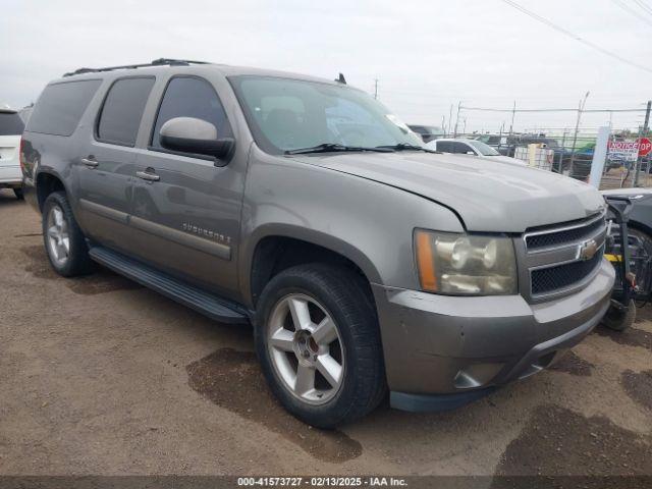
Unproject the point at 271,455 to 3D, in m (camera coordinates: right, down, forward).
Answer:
(-0.25, 0.98, 2.34)

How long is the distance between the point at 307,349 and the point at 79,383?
4.57ft

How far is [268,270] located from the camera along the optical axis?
279 cm

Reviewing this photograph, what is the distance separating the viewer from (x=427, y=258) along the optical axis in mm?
2033

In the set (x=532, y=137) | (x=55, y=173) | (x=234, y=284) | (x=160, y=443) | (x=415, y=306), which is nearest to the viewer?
(x=415, y=306)

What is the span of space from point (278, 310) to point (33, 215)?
7290 mm

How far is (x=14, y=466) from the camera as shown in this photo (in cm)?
222

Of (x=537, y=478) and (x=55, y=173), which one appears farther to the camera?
(x=55, y=173)

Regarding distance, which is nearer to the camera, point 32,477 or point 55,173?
point 32,477

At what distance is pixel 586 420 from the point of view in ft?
8.93

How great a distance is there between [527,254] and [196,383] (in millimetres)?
1953

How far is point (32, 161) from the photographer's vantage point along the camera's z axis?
4.97 metres

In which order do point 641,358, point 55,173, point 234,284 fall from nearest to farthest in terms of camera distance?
point 234,284 → point 641,358 → point 55,173

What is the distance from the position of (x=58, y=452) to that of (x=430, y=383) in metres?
1.70

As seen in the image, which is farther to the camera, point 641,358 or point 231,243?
point 641,358

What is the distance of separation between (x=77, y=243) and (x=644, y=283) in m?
4.87

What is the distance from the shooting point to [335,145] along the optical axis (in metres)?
2.93

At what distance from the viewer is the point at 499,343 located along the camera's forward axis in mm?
2033

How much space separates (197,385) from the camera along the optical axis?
293 centimetres

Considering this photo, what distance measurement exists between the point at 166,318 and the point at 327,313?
6.54 feet

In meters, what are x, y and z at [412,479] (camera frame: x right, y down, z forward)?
(0.38, 1.04, 2.24)

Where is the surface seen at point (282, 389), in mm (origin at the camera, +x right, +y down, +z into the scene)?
(-225, 755, 2641)

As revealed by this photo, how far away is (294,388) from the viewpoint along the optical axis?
259 cm
